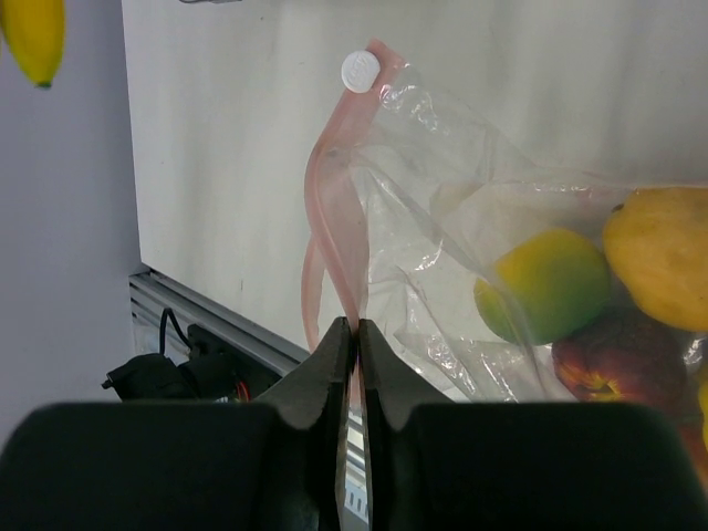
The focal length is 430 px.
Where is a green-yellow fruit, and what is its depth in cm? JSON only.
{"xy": [554, 276], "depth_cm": 27.1}
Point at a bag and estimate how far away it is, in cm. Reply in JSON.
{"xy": [466, 246], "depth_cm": 33.0}
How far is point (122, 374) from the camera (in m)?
0.495
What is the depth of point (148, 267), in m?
0.755
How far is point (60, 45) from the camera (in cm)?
25.4
